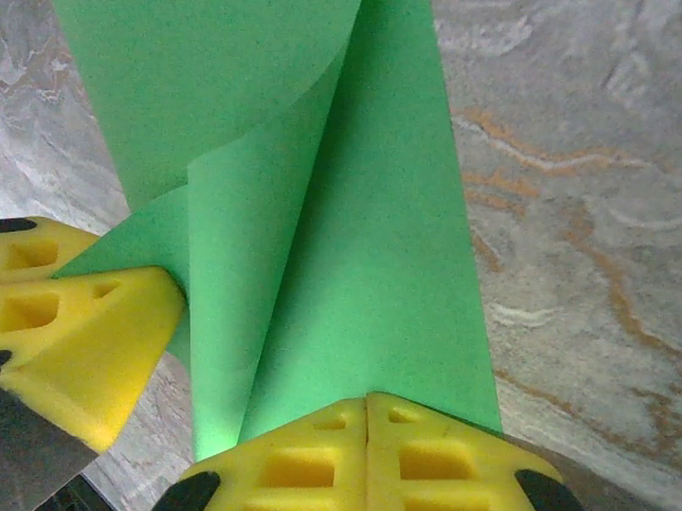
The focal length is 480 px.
**Question:** How far is the bright green paper sheet seen at (265, 85) from my fingertips? I need it in centimeters. Reply in plain English.
**Answer:** My estimate: 6.6 cm.

